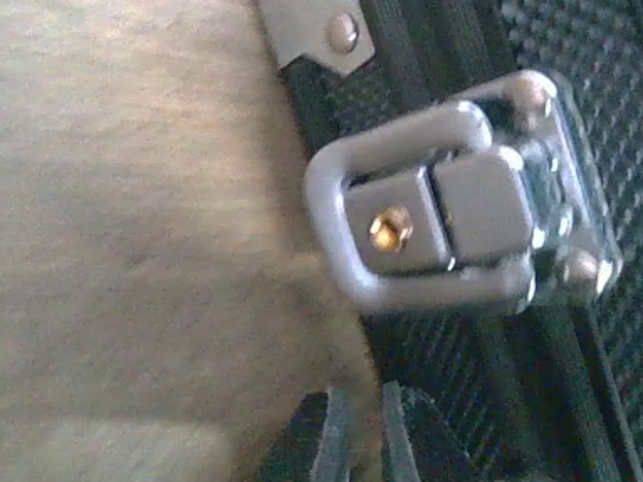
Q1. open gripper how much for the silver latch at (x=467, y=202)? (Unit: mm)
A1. about 25 mm

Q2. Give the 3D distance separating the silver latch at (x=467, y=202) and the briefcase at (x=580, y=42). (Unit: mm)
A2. about 23 mm

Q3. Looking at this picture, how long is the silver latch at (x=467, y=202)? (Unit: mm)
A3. about 36 mm

